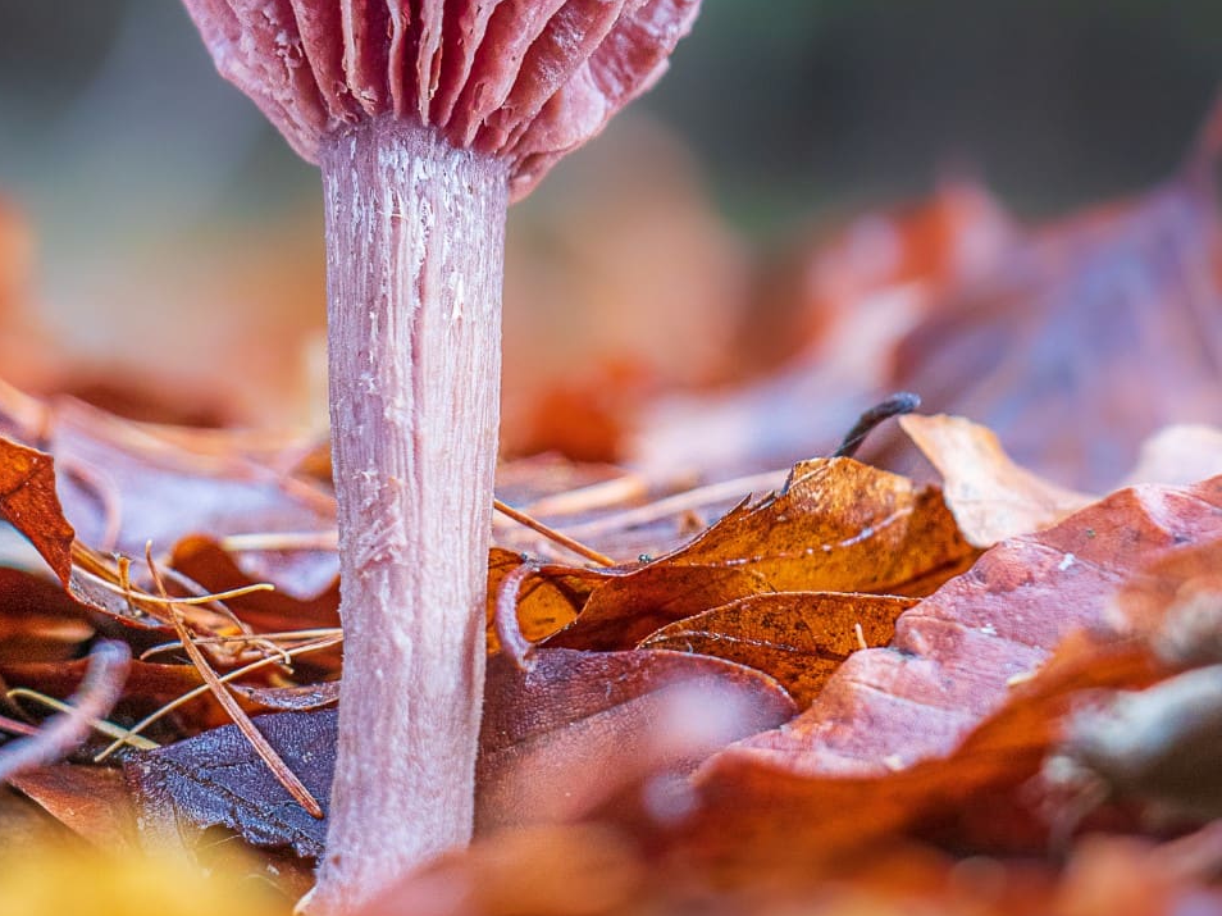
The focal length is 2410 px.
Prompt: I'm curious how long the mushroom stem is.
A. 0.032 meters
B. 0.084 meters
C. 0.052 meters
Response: C

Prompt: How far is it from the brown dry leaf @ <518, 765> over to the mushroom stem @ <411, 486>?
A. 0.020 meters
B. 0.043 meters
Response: A

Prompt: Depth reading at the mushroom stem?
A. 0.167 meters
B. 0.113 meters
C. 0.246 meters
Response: A

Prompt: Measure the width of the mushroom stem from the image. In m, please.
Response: 0.011 meters

